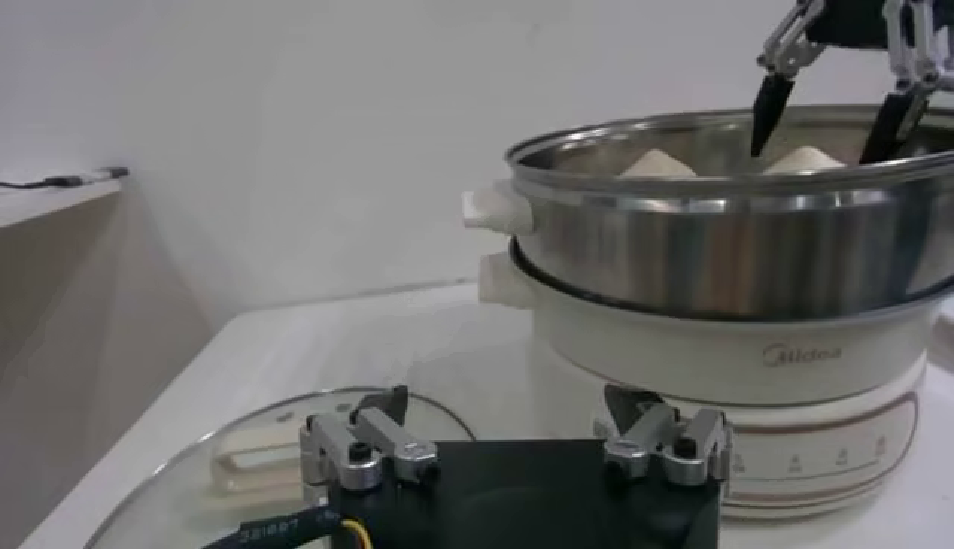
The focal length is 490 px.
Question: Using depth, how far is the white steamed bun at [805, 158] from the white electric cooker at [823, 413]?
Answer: 18.5 centimeters.

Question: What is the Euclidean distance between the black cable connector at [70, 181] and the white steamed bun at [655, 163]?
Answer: 64.1 centimeters.

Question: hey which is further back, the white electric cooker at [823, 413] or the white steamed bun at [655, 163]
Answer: The white steamed bun.

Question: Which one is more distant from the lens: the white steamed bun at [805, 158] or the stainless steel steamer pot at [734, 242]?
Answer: The white steamed bun.

